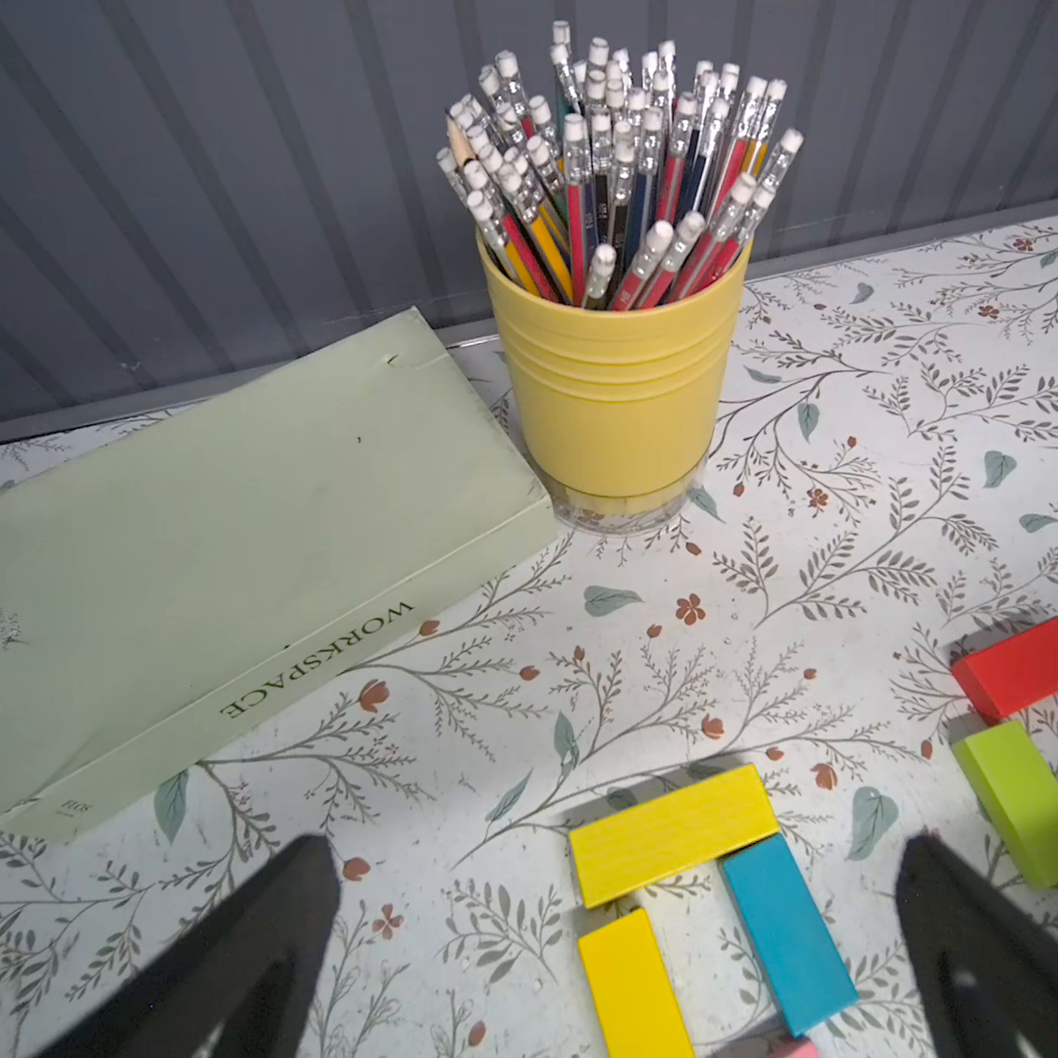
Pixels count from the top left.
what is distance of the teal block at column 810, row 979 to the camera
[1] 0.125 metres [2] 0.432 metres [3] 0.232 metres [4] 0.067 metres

3

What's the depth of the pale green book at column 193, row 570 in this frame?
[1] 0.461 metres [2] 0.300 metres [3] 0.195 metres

2

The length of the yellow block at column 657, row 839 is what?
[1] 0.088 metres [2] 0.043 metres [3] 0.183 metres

1

